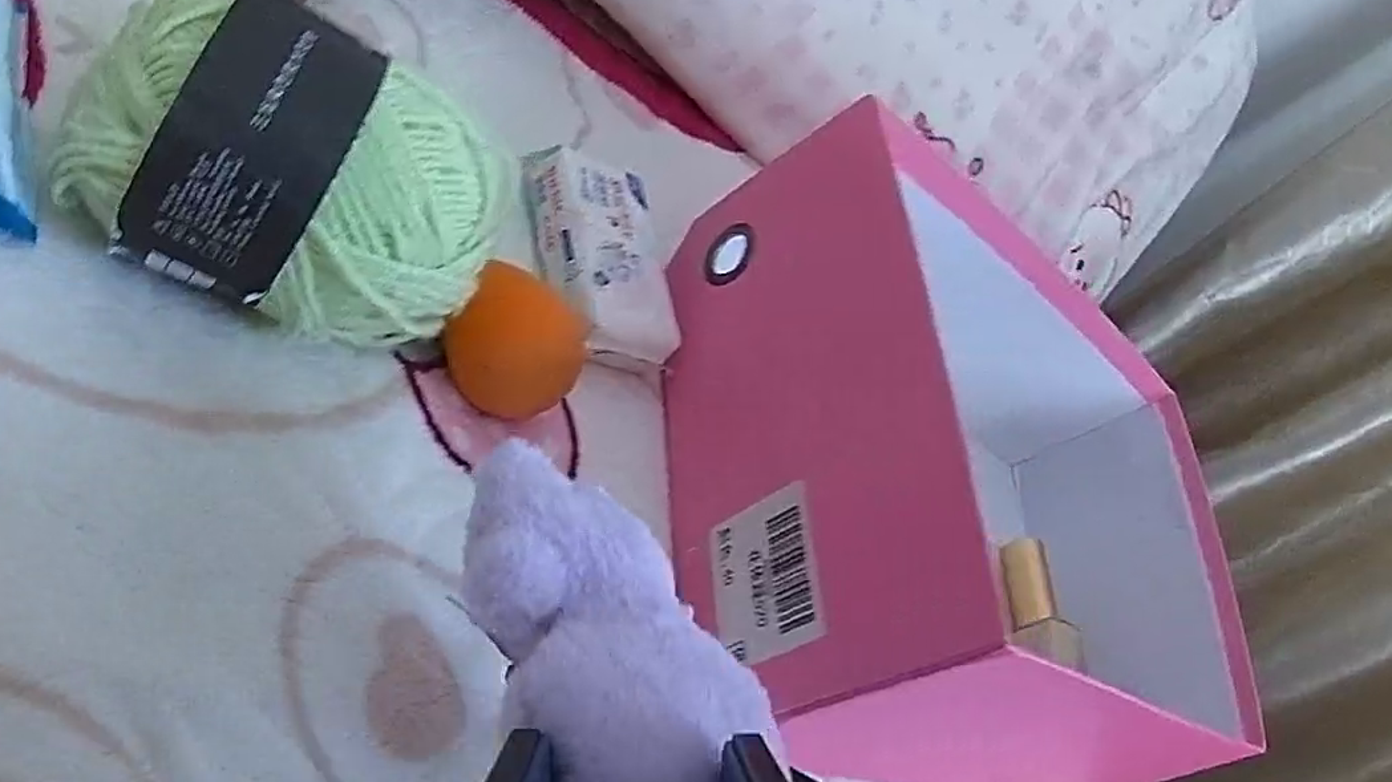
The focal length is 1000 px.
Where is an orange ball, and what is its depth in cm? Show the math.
Location: (513, 347)
Edges: (476, 407), (553, 287)
Apparent size = sqrt((553 - 476)**2 + (407 - 287)**2) = 143 px
Physical size ~ 4.1 cm
Distance from the camera = focal length * physical size / apparent size = 1000 * 4.1 / 143 = 28.7 cm
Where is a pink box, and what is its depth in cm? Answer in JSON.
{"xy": [889, 389], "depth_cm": 27.0}
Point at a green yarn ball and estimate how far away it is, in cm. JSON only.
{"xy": [388, 258], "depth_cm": 22.6}
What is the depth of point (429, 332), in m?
0.257
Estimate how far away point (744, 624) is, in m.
0.290
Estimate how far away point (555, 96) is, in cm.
37.5
